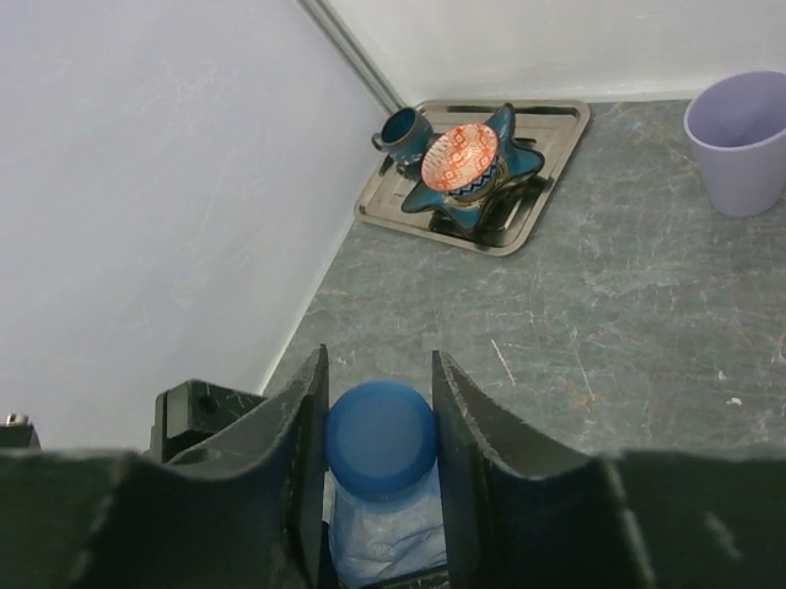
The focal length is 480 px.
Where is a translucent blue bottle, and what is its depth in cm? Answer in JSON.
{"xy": [391, 551], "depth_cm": 17.0}
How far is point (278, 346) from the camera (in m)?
0.838
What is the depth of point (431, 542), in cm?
17.4
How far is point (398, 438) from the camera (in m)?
0.127
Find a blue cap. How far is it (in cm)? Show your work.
Position in the image: (381, 444)
Endpoints: (329, 463), (432, 412)
Span in pixels = √((432 − 329)² + (463 − 412)²) = 115 px
Physical span ≈ 3.1 cm
Distance from the camera = focal length × physical span / span in pixels = 480 × 3.1 / 115 = 12.9 cm
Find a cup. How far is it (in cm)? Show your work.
Position in the image: (735, 122)
Endpoints: (735, 75), (735, 216)
Span in pixels = 216 − 75 = 141 px
Physical span ≈ 13.9 cm
Distance from the camera = focal length × physical span / span in pixels = 480 × 13.9 / 141 = 47.3 cm
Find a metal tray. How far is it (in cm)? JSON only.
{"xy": [549, 125], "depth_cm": 69.3}
